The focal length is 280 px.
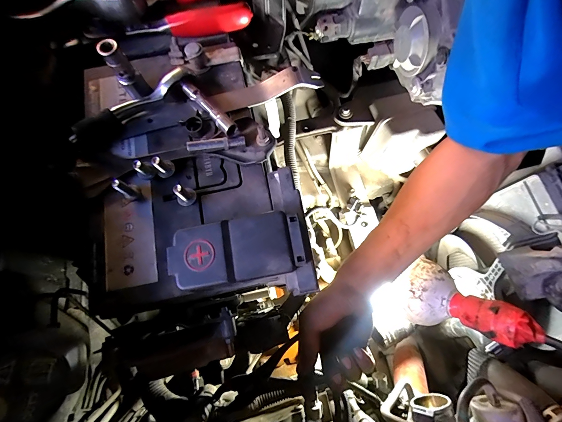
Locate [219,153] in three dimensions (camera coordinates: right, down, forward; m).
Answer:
(-0.056, -0.052, 0.252)

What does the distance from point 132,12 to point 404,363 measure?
62.6 cm

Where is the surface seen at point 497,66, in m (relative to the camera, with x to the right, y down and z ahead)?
(0.175, -0.117, 0.223)

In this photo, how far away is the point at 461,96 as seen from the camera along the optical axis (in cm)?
27.8

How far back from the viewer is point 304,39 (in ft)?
1.506

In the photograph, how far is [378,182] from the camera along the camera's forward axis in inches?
24.19

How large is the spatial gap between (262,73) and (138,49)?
21.4 cm

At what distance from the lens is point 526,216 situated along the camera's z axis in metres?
0.400

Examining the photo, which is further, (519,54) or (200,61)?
(200,61)

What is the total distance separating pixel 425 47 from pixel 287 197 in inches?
11.16

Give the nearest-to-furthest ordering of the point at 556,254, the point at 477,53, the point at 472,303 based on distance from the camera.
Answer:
the point at 477,53
the point at 556,254
the point at 472,303

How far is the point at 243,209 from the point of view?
245 millimetres

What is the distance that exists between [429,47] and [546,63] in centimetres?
16.7

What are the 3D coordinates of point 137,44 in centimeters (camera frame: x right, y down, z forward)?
(-15.3, -17.8, 29.7)

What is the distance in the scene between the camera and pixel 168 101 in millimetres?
267

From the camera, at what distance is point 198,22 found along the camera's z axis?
28.8 cm

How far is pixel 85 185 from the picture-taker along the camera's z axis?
0.823ft

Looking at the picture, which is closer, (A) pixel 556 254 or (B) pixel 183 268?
(B) pixel 183 268

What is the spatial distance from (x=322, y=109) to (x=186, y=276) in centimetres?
46.4

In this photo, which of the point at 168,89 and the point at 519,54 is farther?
the point at 168,89

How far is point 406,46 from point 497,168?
19.0 centimetres

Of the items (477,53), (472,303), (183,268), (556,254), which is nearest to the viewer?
(183,268)

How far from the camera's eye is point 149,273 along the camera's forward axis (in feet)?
0.754
